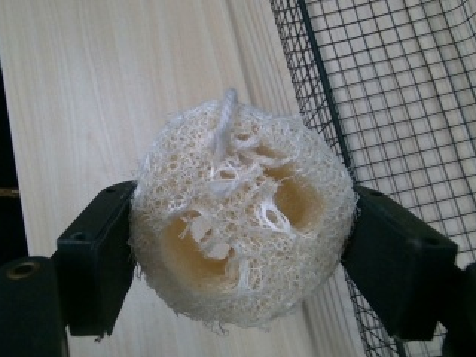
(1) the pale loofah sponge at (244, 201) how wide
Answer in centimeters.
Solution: 5.0 cm
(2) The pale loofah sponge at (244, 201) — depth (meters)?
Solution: 0.071 m
